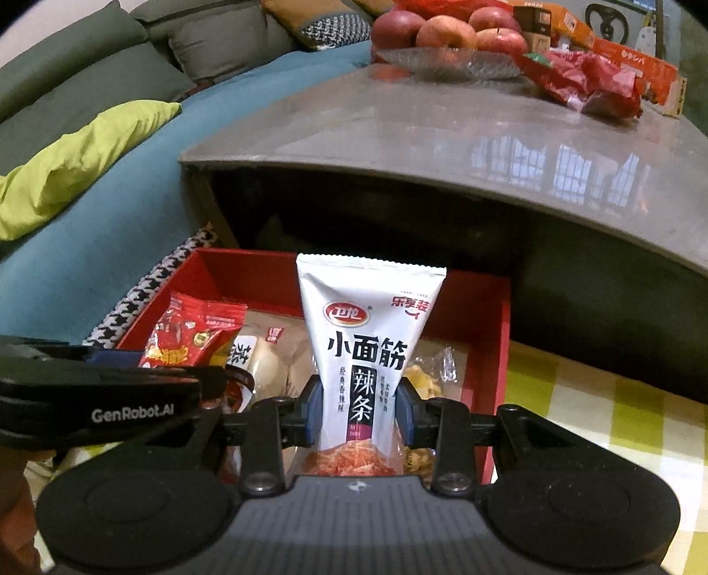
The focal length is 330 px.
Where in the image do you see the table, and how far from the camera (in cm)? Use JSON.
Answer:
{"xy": [442, 146], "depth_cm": 19.0}

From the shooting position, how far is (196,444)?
0.215 ft

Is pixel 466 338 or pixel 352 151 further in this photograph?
pixel 466 338

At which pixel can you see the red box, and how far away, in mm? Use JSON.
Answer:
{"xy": [498, 318], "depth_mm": 195}

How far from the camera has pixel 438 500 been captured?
2.02 inches

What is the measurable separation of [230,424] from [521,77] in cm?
48.8

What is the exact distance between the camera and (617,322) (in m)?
0.17

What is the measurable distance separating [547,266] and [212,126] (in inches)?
14.73

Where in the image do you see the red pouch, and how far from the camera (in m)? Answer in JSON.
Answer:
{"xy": [190, 331], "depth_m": 0.176}

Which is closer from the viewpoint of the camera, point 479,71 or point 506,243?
point 506,243

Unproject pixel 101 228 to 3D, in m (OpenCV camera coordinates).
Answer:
(-0.238, -0.074, 0.234)

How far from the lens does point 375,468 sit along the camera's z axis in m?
0.12

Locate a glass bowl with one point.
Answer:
(447, 62)

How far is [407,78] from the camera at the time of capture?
0.36 metres

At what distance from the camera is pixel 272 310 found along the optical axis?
316 mm

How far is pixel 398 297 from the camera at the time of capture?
5.70 inches

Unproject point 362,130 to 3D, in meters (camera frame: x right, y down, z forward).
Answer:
(0.004, -0.134, 0.225)

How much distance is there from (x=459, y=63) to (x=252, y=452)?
434 mm

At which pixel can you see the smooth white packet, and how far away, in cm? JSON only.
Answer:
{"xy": [367, 349], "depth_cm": 14.2}

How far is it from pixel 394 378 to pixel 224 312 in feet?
0.35

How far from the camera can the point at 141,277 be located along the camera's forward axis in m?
0.27

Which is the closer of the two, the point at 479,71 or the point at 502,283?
the point at 502,283
